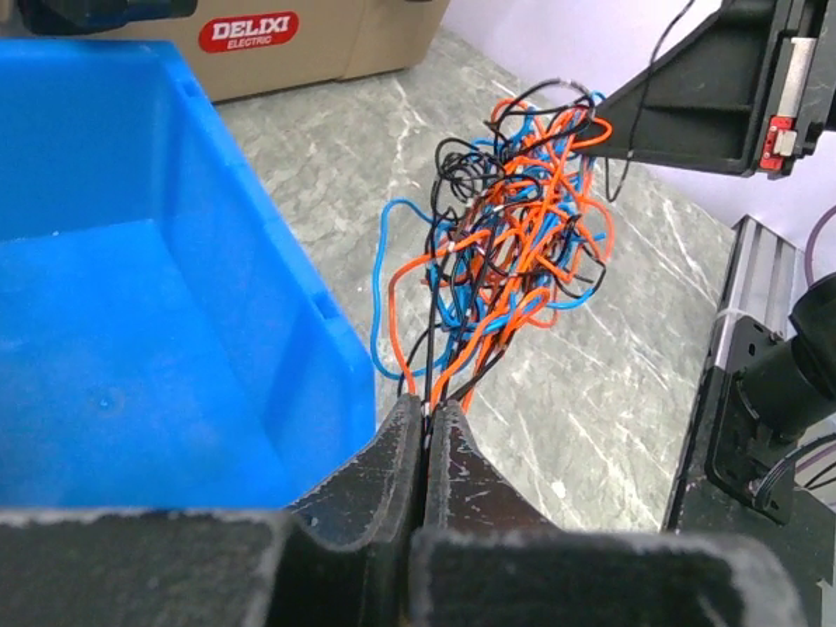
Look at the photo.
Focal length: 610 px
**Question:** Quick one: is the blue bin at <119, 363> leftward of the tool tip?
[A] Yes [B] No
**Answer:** A

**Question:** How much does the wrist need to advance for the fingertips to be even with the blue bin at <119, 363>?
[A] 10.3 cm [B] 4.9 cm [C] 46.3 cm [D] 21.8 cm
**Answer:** A

